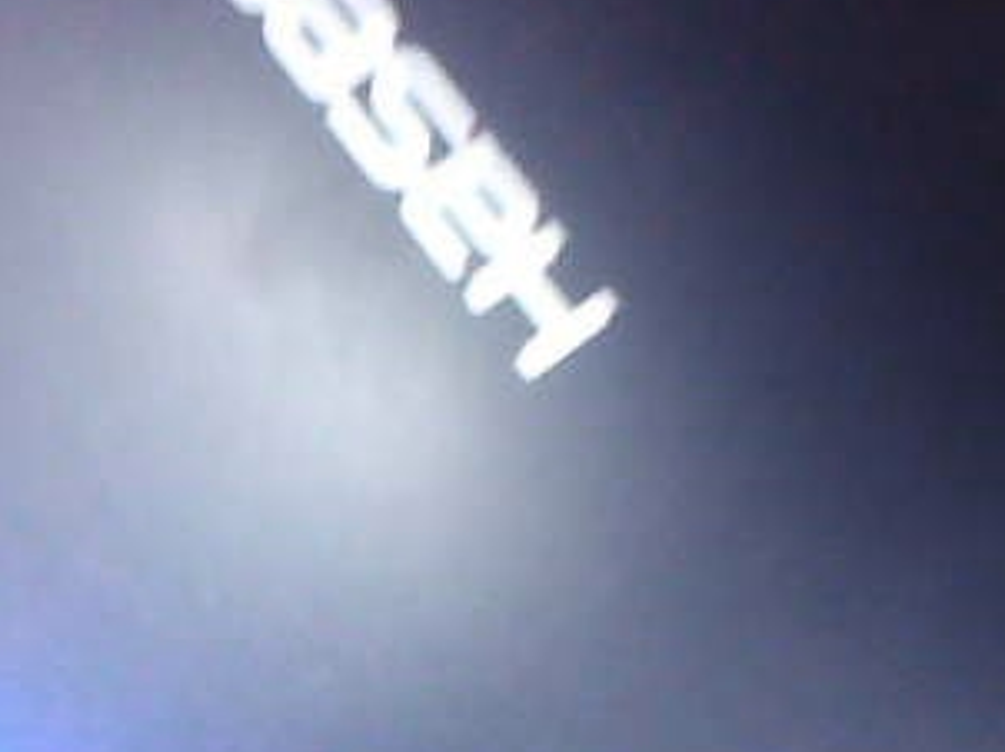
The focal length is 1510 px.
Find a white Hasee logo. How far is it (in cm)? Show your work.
Pixel: (404, 121)
Edges: (348, 155), (451, 75)
Apparent size = sqrt((451 - 348)^2 + (155 - 75)^2) = 130 px
Physical size: about 1.8 cm
Distance = focal length * physical size / apparent size = 1510 * 1.8 / 130 = 20.9 cm
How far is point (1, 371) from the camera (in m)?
0.217
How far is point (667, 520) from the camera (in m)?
0.204
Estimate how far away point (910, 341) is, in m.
0.196
